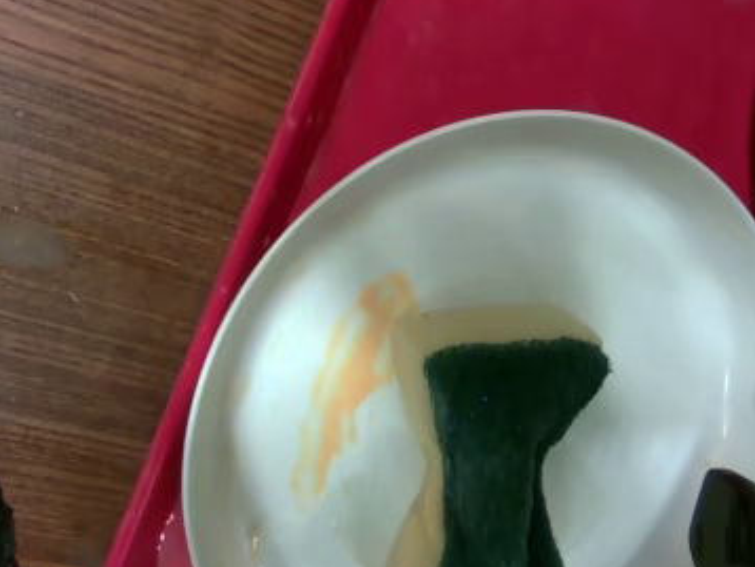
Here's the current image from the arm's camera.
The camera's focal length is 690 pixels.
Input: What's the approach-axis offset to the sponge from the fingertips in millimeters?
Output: 91 mm.
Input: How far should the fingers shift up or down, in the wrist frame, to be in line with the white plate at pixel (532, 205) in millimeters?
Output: 3 mm up.
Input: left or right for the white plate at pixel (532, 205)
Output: Right.
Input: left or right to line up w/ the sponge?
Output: Right.
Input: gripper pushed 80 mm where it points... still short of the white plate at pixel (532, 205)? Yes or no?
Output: Yes.
